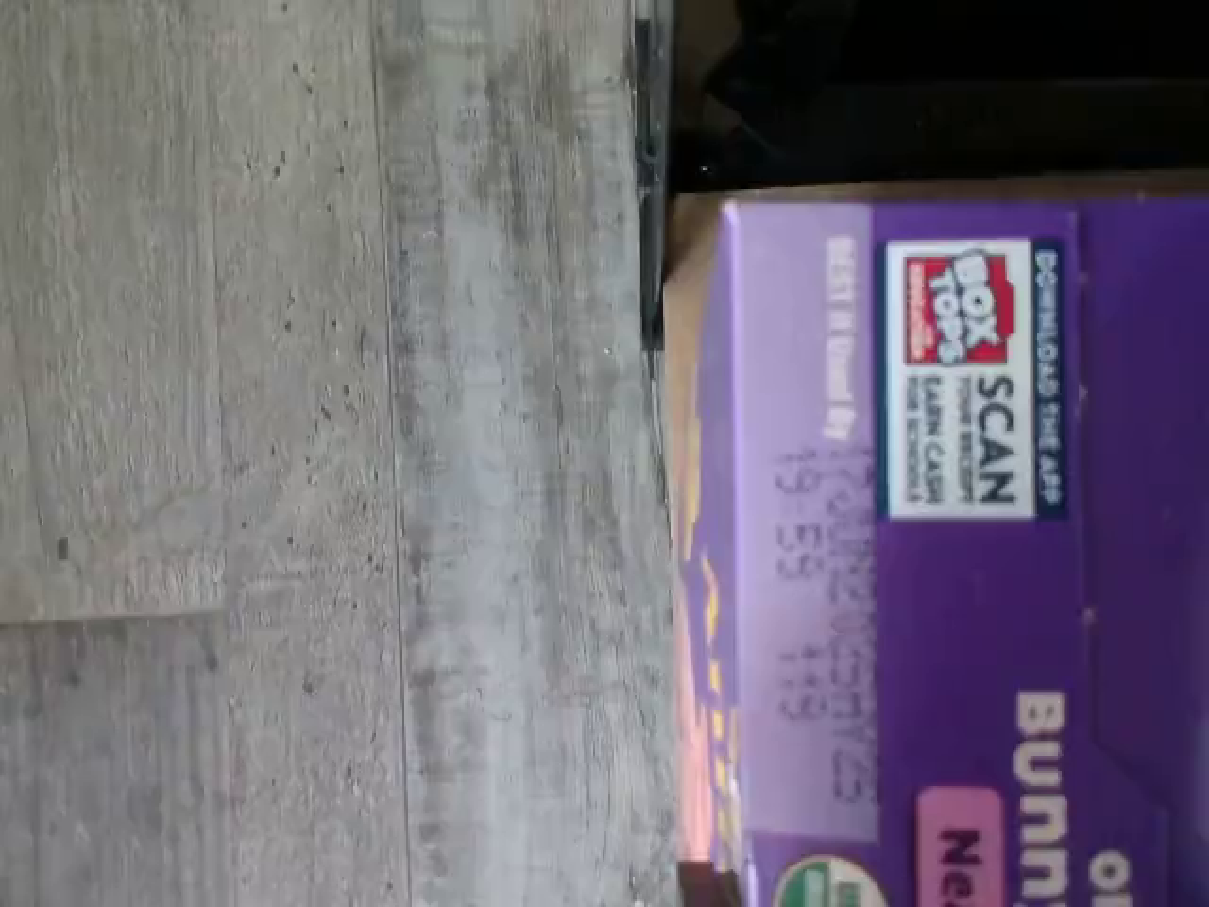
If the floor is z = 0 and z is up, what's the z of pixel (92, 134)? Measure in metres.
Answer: 0.000
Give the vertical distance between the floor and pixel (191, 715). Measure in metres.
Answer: 0.000
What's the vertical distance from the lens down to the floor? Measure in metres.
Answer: 0.378
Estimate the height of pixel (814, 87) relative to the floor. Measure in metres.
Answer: 0.138
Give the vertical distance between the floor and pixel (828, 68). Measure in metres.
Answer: 0.143
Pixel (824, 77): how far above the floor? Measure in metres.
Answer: 0.141
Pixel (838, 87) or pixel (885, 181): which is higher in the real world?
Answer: pixel (838, 87)
